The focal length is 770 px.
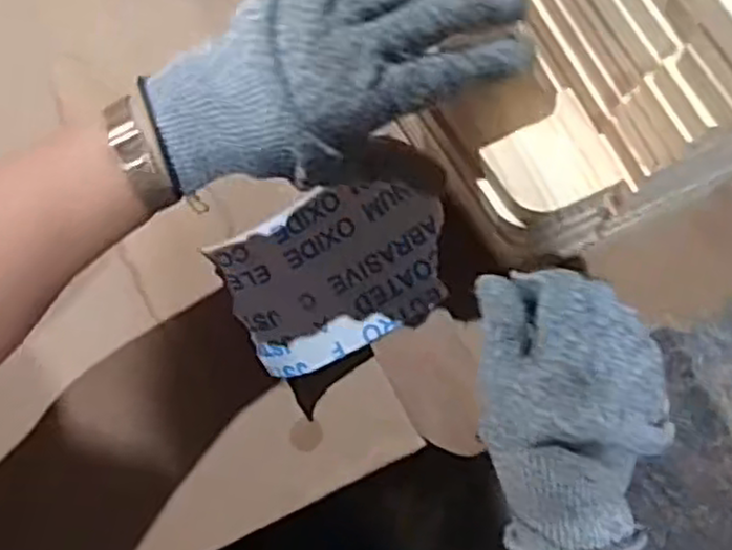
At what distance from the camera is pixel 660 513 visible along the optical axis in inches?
42.83

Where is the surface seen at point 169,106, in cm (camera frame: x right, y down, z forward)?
(-8.7, -7.5, 34.3)

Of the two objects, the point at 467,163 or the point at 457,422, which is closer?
the point at 467,163

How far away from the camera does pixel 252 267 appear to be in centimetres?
45.1

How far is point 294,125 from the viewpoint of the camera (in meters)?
0.347

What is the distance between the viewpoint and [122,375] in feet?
1.461

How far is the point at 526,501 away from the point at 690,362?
2.956 ft

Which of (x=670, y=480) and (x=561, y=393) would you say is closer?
(x=561, y=393)

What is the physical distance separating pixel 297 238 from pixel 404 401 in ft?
0.372

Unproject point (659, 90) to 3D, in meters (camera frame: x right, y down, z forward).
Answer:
(0.120, -0.075, 0.317)

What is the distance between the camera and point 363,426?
42.8 centimetres

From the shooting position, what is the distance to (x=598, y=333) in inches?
13.94

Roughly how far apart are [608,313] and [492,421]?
0.075 metres

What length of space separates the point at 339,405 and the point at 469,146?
16.1cm

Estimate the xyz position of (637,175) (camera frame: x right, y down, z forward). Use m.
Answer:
(0.127, -0.047, 0.364)

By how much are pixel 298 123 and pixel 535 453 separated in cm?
18.3

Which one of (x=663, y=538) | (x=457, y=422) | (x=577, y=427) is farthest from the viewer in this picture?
(x=663, y=538)

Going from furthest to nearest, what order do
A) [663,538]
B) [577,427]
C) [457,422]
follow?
[663,538] > [457,422] > [577,427]

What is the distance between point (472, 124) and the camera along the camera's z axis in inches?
14.58

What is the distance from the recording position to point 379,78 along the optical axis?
1.109 feet

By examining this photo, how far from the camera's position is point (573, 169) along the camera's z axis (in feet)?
1.169

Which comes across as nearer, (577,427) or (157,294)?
(577,427)

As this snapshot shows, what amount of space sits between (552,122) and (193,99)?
165mm
